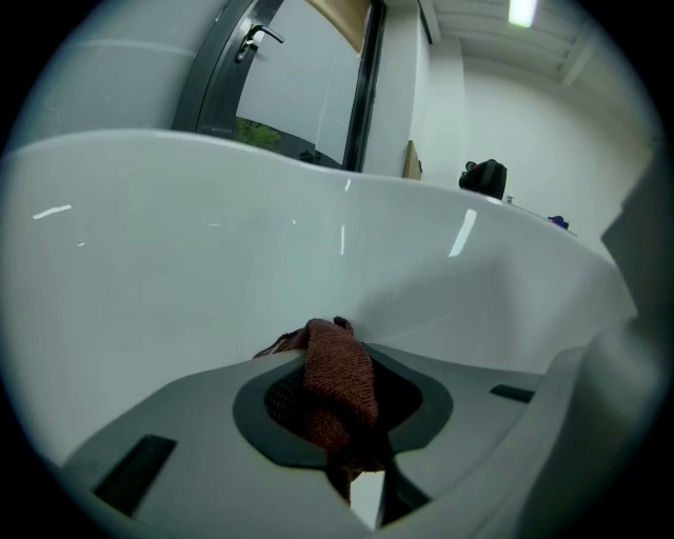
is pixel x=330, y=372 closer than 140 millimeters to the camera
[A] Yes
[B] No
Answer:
A
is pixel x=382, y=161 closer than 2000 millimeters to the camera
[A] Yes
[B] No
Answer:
A
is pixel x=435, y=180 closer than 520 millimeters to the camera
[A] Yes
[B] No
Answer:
B
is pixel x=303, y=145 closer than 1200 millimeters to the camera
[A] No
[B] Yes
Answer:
B
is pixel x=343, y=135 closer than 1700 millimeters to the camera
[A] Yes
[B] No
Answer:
A
